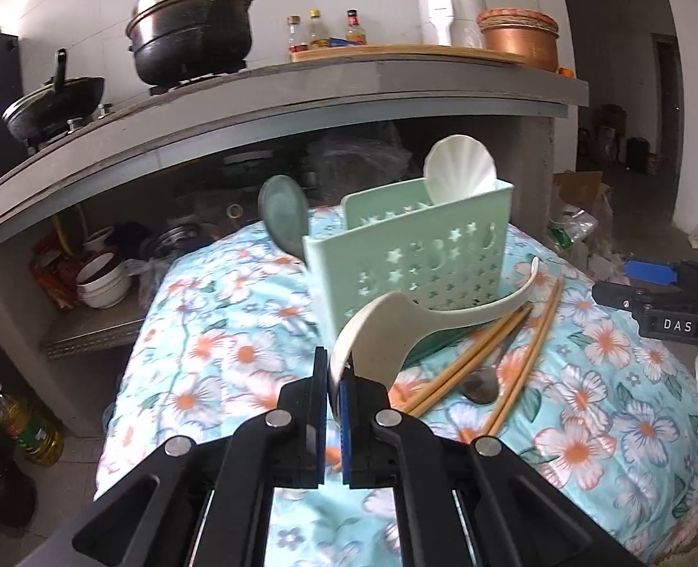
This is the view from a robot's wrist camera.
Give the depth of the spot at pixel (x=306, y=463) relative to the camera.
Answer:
Somewhere near 64 mm.
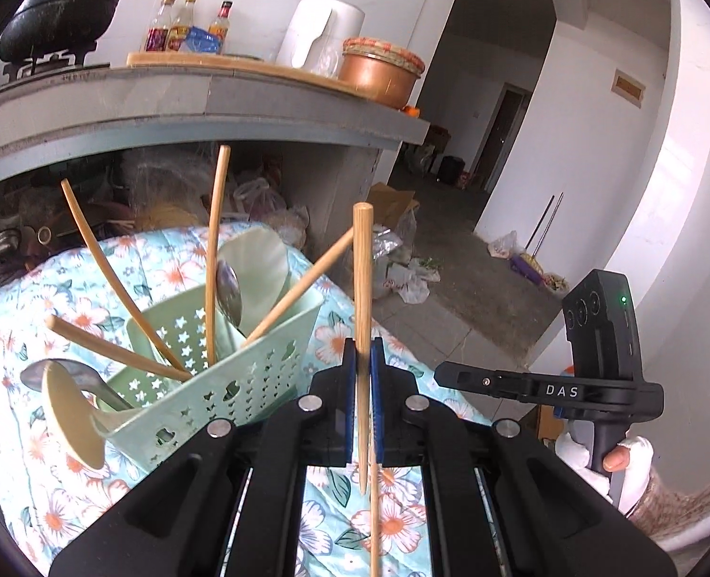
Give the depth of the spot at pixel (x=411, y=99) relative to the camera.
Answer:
Somewhere near 1370 mm.
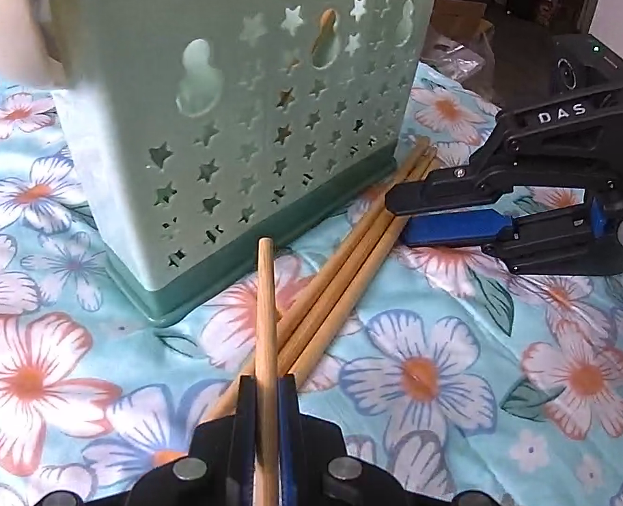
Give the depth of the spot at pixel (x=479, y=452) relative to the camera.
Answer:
Somewhere near 142 mm.
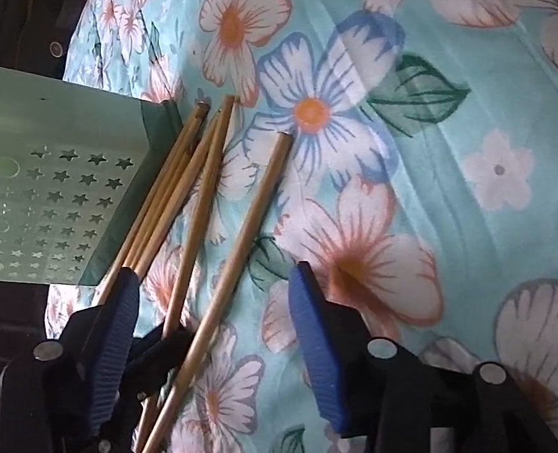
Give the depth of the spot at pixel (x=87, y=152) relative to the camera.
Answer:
Somewhere near 189 mm.
